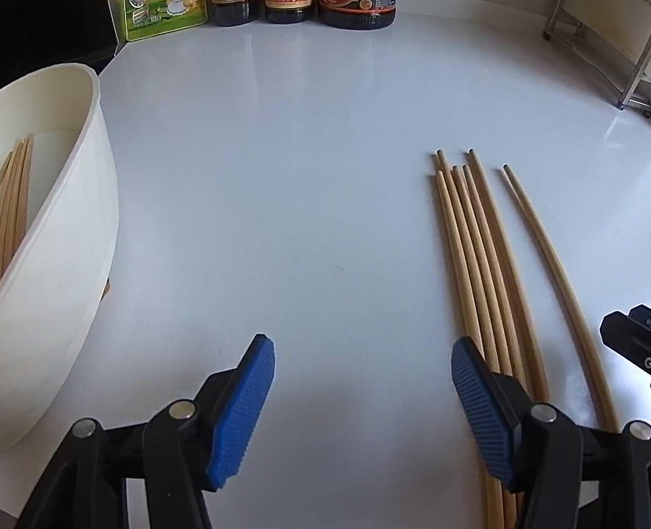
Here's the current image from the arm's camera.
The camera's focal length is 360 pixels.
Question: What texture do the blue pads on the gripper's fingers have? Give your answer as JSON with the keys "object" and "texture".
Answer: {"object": "blue gripper pads", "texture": "ridged"}

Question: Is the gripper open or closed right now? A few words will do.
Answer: It is open

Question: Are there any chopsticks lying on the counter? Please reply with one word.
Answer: Yes

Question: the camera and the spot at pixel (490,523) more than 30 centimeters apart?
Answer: no

